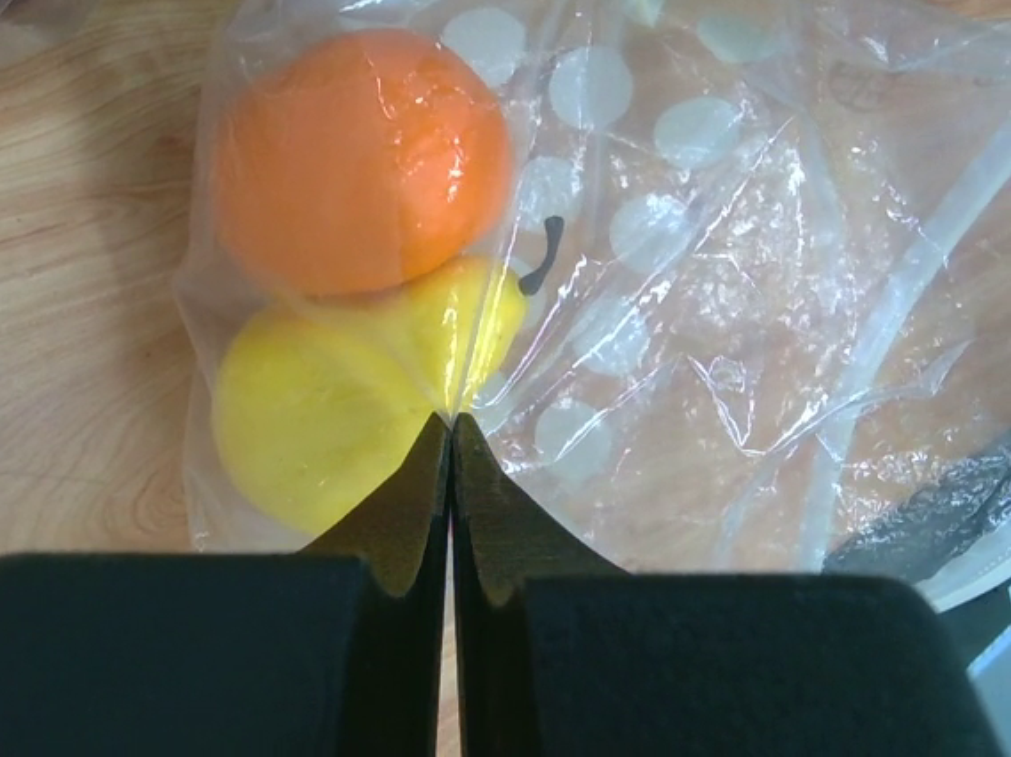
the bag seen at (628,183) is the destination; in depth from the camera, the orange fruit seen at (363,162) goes farther
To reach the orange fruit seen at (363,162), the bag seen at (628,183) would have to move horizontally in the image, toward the left.
